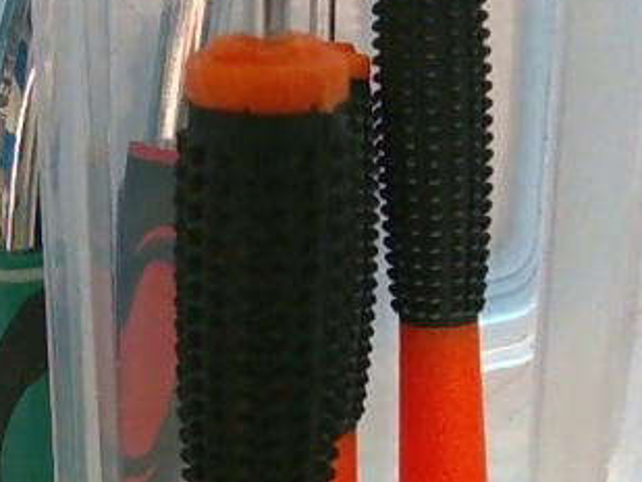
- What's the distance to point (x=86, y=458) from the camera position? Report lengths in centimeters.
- roughly 12.4 centimetres
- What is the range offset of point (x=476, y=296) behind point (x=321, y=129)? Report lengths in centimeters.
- roughly 3.9 centimetres
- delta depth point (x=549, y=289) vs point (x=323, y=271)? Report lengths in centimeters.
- roughly 16.1 centimetres
